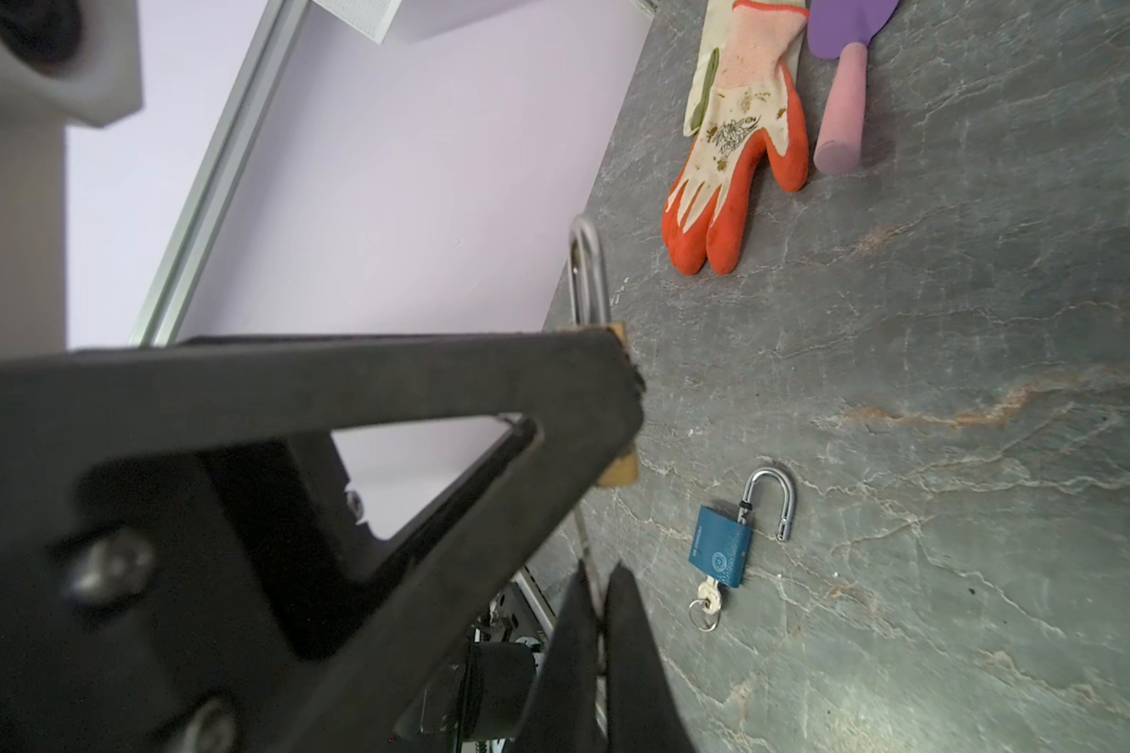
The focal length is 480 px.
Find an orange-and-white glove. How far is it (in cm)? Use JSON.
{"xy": [753, 118], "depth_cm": 38.9}
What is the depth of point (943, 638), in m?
0.206
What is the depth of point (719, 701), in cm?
28.0
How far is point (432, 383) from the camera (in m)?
0.063
